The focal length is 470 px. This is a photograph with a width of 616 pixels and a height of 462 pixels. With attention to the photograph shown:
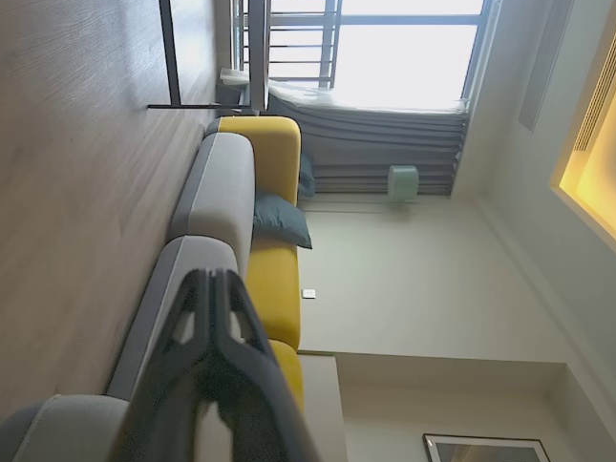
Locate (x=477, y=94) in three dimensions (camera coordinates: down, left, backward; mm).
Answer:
(-988, -1193, -3595)

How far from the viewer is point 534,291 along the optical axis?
316.1 centimetres

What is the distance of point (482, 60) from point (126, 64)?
2.85m

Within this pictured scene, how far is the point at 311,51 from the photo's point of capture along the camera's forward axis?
3.59 metres

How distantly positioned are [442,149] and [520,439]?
2108mm

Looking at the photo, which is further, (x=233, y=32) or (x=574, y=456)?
(x=233, y=32)

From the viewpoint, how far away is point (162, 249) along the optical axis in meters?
1.90

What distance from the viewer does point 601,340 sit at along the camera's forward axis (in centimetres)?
270.4

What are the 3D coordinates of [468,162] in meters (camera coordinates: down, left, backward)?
(-0.536, -1.218, -3.884)

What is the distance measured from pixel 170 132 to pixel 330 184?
209.7cm

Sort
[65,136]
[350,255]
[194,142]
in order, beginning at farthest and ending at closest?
[350,255] > [194,142] > [65,136]

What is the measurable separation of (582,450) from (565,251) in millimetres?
1089

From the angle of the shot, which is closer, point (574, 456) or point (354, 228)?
point (574, 456)

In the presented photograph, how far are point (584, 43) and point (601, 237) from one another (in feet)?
3.81

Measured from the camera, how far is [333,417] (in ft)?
7.34

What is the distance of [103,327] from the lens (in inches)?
50.10

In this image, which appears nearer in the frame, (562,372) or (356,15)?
(562,372)

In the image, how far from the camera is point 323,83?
372.4 centimetres

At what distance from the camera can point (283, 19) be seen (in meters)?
3.45

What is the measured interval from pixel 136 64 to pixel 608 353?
2661mm

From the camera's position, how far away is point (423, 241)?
3.51 metres

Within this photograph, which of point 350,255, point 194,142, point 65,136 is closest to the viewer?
point 65,136

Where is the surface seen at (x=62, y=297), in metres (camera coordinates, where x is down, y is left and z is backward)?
(0.156, 0.570, -1.008)
